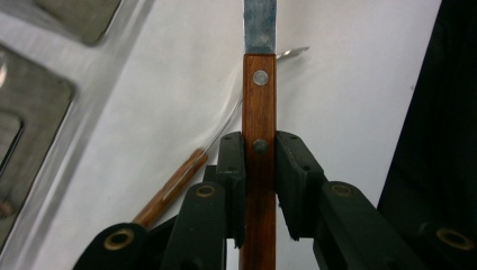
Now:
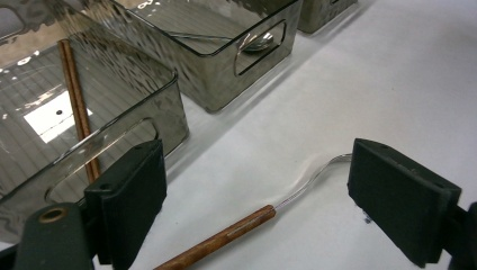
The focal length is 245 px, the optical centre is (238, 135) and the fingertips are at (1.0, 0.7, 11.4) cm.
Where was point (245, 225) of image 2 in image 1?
[178, 182]
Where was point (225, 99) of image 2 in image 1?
[104, 17]
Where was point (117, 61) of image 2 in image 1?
out of view
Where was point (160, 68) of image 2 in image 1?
out of view
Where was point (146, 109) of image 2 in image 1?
out of view
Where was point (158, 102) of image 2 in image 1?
out of view
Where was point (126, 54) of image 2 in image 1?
out of view
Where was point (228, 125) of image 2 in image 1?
[122, 56]
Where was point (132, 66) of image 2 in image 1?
out of view
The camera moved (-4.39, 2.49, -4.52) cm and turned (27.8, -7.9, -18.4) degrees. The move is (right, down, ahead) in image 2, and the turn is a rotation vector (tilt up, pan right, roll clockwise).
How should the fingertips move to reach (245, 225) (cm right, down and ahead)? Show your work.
Same point in image 1: (178, 182)
Lens distortion: small
Corrected for the turn = (178, 182) rotated by (-27.8, 7.9, 18.4) degrees = (168, 301)
Parallax in x = 168 - 245 = -77 px
Pixels from centre = 168 - 238 = -70 px
Depth = (focal length × move right - pixels from centre × move ahead) / parallax = (245 × (-4.39) - (-70) × (-4.52)) / (-77) = (-1075.55 - 316.4) / (-77) = -1391.95 / (-77) = 18.1 cm
Right of the camera = (x - centre x) × depth / focal length = (245 - 238) × 18.1 / 245 = 0.5 cm
Down from the camera = (y - centre y) × depth / focal length = (225 - 135) × 18.1 / 245 = 6.6 cm
Offset = (right, down, depth) - fingertips = (0.5, 6.6, 18.1) - (1.0, 0.7, 11.4) = (-0.5, 5.9, 6.7) cm
Between the fingers? no
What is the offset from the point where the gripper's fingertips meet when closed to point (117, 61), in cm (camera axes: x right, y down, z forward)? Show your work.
Same point in image 1: out of view, so can't triangulate
Depth ≈ 25.9 cm
Right of the camera = (x - centre x) × depth / focal length = (117 - 238) × 25.9 / 245 = -12.8 cm
Down from the camera = (y - centre y) × depth / focal length = (61 - 135) × 25.9 / 245 = -7.8 cm
Offset = (right, down, depth) - fingertips = (-12.8, -7.8, 25.9) - (1.0, 0.7, 11.4) = (-13.8, -8.5, 14.5) cm
Between the fingers? no
